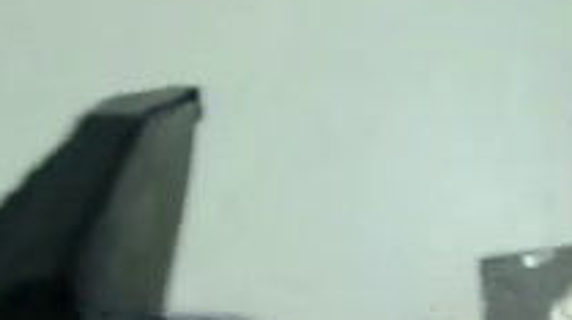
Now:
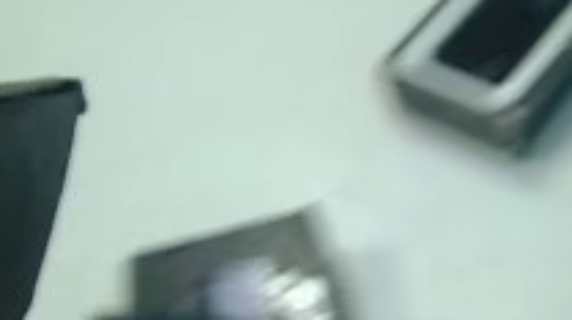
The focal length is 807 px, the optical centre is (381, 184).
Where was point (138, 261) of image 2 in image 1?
[502, 261]
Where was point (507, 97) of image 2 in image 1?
out of view
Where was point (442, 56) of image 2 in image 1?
out of view
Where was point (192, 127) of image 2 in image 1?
[522, 106]
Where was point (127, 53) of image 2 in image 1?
[441, 17]
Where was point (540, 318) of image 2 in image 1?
out of view
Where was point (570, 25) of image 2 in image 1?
out of view
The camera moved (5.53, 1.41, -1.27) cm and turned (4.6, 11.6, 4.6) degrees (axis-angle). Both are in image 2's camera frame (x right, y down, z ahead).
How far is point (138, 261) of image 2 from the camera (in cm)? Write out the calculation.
Same point in image 1: (502, 261)
Lens distortion: small
Without the rotation = (502, 261) rotated by (-4.6, -11.6, -4.6) degrees = (347, 323)
Disparity in x = 347 − 138 = 209 px
Pixels from centre = 347 − 381 = -34 px
Depth = (focal length × move right − pixels from centre × move ahead) ÷ disparity = (807 × 5.53 − (-34) × (-1.27)) ÷ 209 = (4462.71 − 43.18) ÷ 209 = 4419.53 ÷ 209 = 21.1 cm
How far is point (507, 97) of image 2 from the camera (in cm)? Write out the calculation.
Same point in image 1: out of view, so can't triangulate
Depth by eye ≈ 22.7 cm
